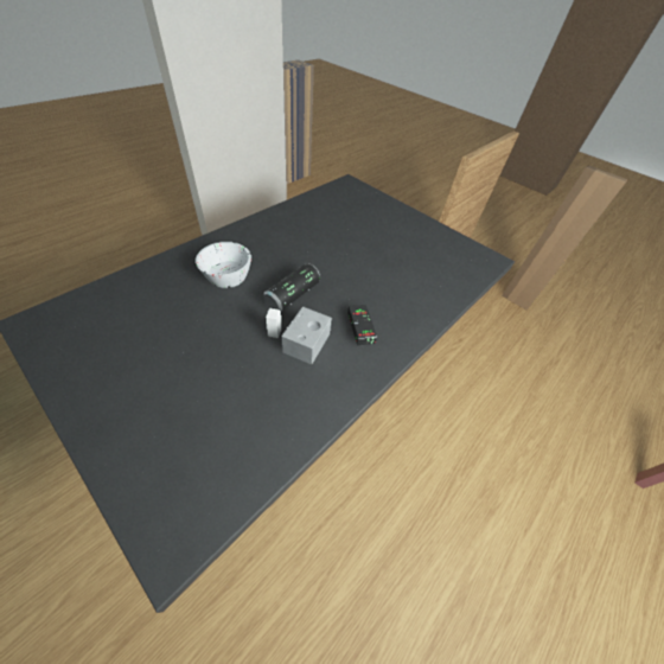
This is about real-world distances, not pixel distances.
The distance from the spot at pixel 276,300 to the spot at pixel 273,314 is 56 millimeters.
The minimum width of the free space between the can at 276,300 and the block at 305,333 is 45 millimeters.
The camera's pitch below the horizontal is 50°.
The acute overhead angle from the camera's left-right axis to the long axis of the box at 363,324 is 79°.
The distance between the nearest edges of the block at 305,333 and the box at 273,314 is 26 millimeters.
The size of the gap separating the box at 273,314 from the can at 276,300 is 35 millimeters.
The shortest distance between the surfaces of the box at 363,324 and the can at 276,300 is 99 millimeters.
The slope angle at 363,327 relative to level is 1°.
